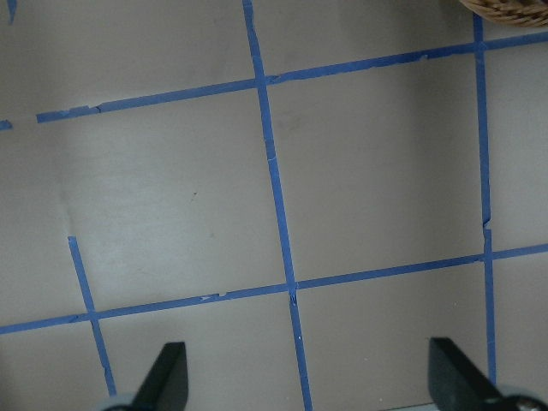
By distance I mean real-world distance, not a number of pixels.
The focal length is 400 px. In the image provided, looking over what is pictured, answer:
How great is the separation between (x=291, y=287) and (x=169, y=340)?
0.166 m

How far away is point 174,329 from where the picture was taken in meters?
0.490

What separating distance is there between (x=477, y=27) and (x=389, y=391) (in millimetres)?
442

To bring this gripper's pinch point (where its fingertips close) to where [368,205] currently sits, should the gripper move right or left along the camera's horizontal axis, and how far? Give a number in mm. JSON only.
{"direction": "right", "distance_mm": 95}

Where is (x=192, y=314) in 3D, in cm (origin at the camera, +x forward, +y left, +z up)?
(48.6, 10.2, -13.3)

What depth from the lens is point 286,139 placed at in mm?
442

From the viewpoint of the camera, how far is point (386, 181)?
0.453 meters

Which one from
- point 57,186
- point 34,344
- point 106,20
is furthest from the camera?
point 34,344

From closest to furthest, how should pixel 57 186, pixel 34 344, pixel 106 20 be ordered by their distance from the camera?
pixel 106 20, pixel 57 186, pixel 34 344

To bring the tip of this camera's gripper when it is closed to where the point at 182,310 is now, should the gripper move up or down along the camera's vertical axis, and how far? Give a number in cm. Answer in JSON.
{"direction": "down", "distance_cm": 7.0}

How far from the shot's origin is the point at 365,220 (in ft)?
1.518

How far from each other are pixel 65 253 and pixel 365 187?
1.175 feet

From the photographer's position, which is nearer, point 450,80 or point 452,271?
point 450,80

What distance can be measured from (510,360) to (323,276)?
269 millimetres

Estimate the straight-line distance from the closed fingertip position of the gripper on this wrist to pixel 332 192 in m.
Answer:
0.308

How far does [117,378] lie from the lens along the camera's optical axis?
1.655 ft

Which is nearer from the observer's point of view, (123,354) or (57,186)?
(57,186)

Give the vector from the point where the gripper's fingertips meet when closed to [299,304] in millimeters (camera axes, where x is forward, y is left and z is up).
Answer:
(324, -17, -63)

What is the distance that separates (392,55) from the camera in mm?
424

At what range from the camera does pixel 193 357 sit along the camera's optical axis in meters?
0.499

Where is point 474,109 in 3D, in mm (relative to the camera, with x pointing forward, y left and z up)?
(437, -219, 106)

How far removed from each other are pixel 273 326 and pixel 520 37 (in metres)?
0.426

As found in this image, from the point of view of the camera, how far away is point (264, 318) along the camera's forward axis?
48.8 centimetres

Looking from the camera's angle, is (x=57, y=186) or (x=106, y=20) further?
(x=57, y=186)

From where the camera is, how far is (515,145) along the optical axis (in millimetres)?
446

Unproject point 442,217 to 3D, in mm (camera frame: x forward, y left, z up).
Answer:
(463, -193, -13)

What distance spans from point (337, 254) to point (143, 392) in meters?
0.375
